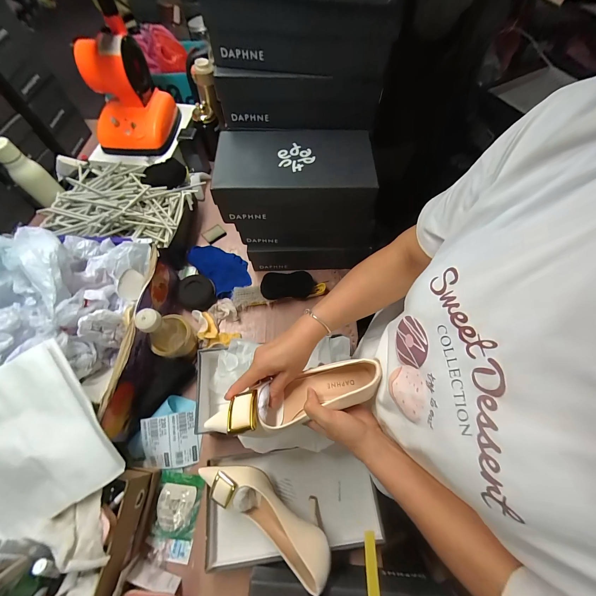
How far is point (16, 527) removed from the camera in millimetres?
395

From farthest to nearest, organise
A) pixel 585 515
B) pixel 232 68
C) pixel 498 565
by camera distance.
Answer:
1. pixel 232 68
2. pixel 498 565
3. pixel 585 515

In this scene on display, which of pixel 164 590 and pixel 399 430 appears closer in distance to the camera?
pixel 399 430

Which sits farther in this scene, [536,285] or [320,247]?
[320,247]

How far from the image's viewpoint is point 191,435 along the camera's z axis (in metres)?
0.542

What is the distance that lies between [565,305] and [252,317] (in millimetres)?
581

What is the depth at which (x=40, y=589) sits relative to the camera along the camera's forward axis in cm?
39.3

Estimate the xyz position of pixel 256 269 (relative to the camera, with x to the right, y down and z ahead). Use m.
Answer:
(-0.110, -0.074, 0.713)

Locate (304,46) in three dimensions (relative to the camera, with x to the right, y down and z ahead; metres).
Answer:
(0.011, -0.405, 0.437)

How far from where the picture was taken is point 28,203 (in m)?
0.756

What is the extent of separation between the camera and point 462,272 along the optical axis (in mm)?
241

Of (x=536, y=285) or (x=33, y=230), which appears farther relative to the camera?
(x=33, y=230)

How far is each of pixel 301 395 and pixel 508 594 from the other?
268 millimetres

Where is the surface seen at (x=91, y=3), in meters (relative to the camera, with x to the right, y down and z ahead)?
(-0.438, -0.627, 0.578)

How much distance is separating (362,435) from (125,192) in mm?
741

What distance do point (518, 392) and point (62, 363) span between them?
57.2 cm

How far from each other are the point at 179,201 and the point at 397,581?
85.8 centimetres

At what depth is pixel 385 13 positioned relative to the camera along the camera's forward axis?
37.5 centimetres

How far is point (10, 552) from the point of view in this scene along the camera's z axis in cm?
36.4

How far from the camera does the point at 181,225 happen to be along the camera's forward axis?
0.695 metres

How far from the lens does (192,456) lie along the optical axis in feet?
1.755

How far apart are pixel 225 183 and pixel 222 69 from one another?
191mm

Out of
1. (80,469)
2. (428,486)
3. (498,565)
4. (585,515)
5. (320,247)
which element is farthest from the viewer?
(320,247)
